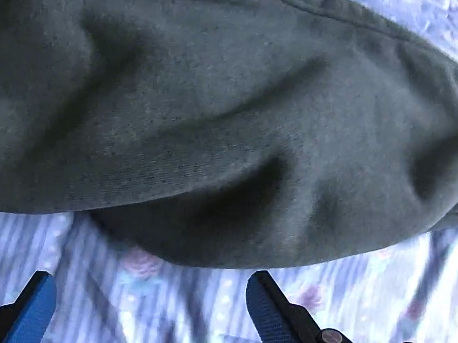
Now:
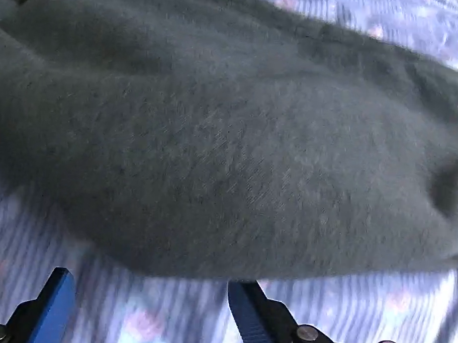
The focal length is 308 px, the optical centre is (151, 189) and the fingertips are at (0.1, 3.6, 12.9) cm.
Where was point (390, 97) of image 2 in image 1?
[381, 75]
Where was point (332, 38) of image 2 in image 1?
[330, 13]
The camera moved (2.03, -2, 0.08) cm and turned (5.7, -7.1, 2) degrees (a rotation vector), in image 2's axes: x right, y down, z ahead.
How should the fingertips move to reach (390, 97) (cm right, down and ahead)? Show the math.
In image 1: (381, 75)
Lens distortion: too large to triangulate
Estimated depth ≈ 15.8 cm
Right of the camera ≈ 16.6 cm
Down from the camera ≈ -6.4 cm
Offset = (right, down, depth) − fingertips = (16.6, -6.4, 15.8) − (0.1, 3.6, 12.9) = (16.5, -10.0, 2.9) cm
Between the fingers? no
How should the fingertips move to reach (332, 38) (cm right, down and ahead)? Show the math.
In image 1: (330, 13)
Lens distortion: too large to triangulate
Estimated depth ≈ 18.3 cm
Right of the camera ≈ 13.8 cm
Down from the camera ≈ -11.5 cm
Offset = (right, down, depth) − fingertips = (13.8, -11.5, 18.3) − (0.1, 3.6, 12.9) = (13.7, -15.1, 5.4) cm
Between the fingers? no
